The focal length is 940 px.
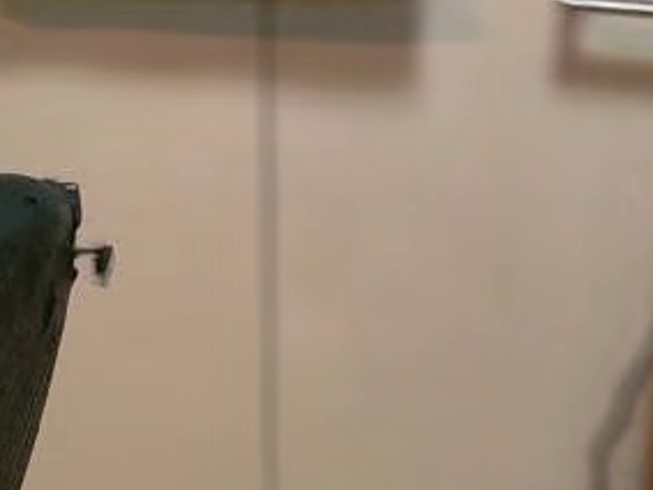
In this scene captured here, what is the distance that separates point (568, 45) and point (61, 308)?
1.636 ft

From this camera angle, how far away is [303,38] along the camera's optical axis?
0.586m

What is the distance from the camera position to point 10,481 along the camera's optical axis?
86mm

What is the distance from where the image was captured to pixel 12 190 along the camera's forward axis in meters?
0.088

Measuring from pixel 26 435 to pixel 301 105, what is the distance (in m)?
0.534

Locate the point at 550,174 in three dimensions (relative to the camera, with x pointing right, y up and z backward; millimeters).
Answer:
(143, 46, -598)

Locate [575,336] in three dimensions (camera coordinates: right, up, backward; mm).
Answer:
(171, -62, -660)

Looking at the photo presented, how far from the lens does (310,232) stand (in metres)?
0.665

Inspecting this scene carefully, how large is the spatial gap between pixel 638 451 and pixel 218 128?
38.3 cm

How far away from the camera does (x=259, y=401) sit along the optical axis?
764 millimetres

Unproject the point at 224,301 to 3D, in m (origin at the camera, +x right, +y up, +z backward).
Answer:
(-0.078, -0.041, -0.718)

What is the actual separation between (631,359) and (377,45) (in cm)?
28.2

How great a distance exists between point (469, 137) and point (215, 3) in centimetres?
18.5

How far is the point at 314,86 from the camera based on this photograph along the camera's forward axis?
603mm

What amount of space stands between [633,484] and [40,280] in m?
0.701

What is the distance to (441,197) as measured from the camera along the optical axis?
0.626 m

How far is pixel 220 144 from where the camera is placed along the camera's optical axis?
0.642m

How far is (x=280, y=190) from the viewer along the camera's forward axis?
65.2cm
